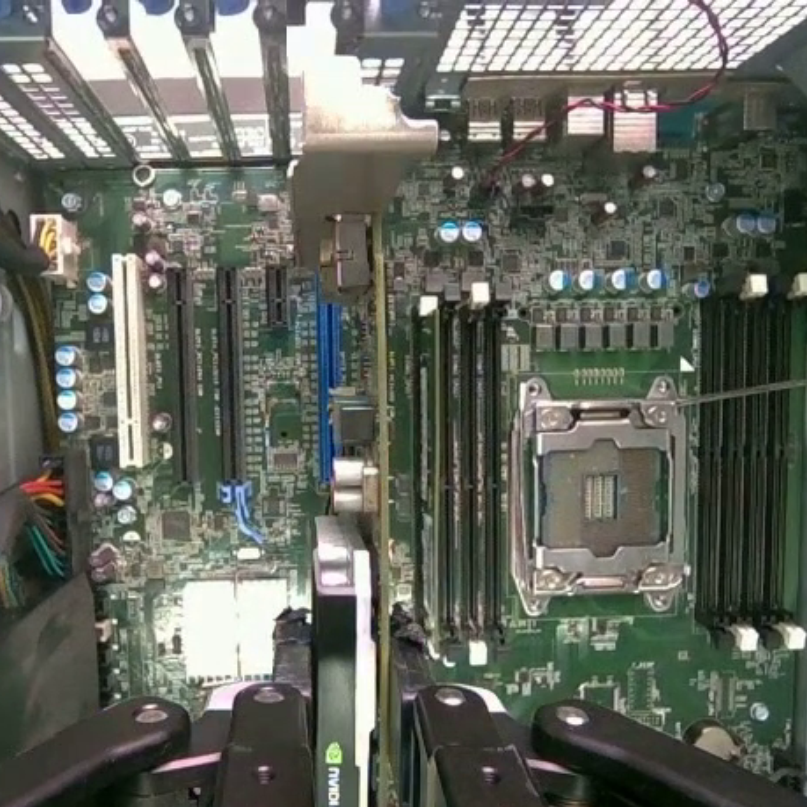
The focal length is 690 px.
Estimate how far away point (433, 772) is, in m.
0.087
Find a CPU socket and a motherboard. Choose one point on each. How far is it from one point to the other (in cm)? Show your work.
CPU socket: pixel (598, 466), depth ~ 29.5 cm
Motherboard: pixel (593, 303), depth ~ 29.3 cm
Offset across the image ~ 7.0 cm
Depth offset = 29.5 - 29.3 = 0.2 cm
Distance = sqrt(offset across the image**2 + depth offset**2) = sqrt(7.0**2 + 0.2**2) = 7.0 cm
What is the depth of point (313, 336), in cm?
29.2
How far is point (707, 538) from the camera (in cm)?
29.7
